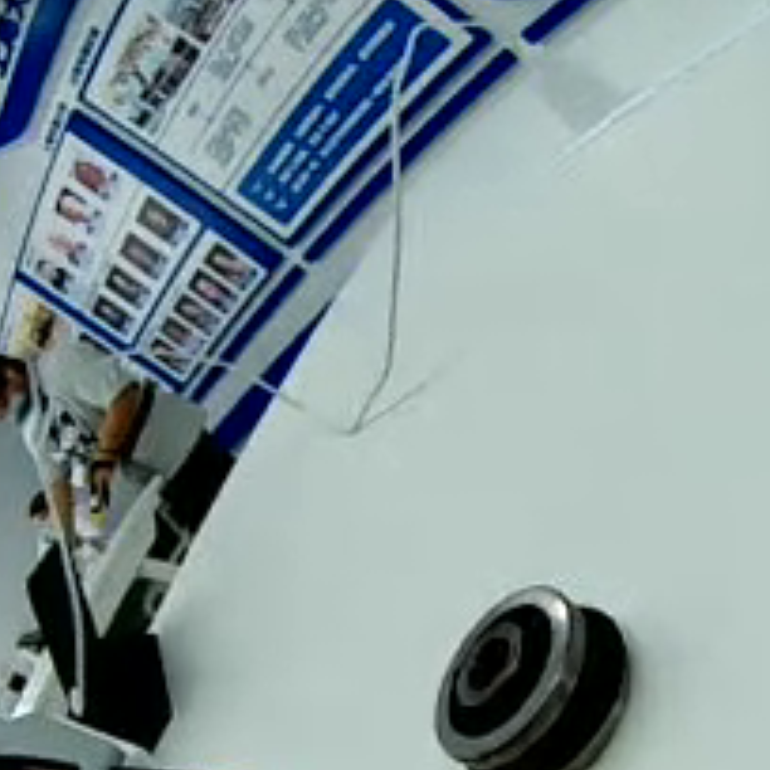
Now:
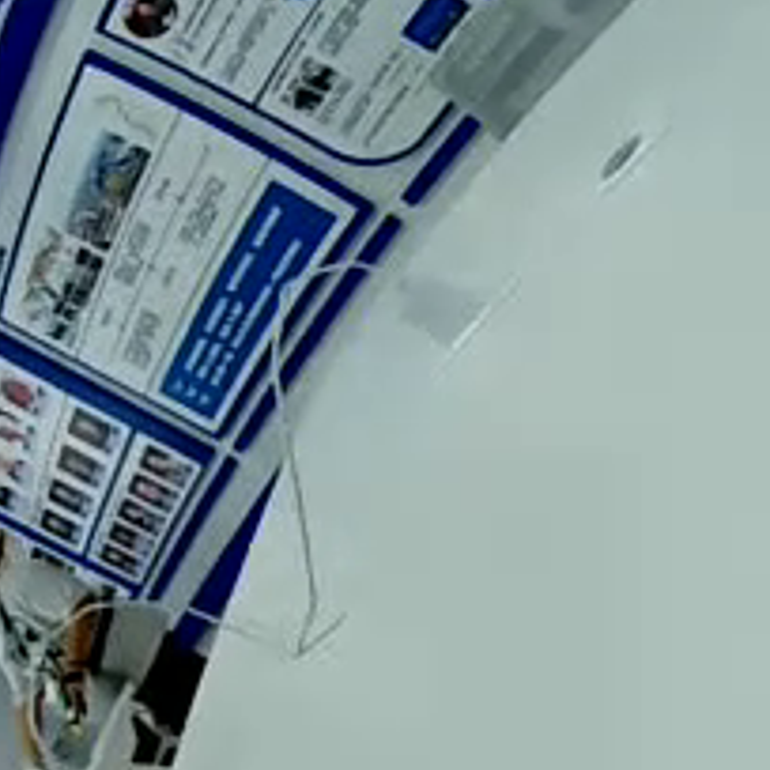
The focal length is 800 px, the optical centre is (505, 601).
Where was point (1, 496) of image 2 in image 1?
[57, 277]
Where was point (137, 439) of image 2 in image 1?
[206, 236]
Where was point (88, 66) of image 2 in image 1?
out of view
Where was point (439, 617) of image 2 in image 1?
[554, 383]
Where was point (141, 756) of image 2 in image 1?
[157, 551]
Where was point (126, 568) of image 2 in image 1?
[172, 364]
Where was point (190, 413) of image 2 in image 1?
[265, 216]
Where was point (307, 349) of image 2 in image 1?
[397, 169]
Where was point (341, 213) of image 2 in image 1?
[455, 39]
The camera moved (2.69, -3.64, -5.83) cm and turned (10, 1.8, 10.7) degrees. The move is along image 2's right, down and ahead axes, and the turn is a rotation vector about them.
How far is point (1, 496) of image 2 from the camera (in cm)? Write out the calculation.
In image 1: (57, 277)
Lens distortion: too large to triangulate
Depth by eye ≈ 311.5 cm
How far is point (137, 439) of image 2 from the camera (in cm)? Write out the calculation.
In image 1: (206, 236)
Lens distortion: too large to triangulate
Depth by eye ≈ 284.3 cm
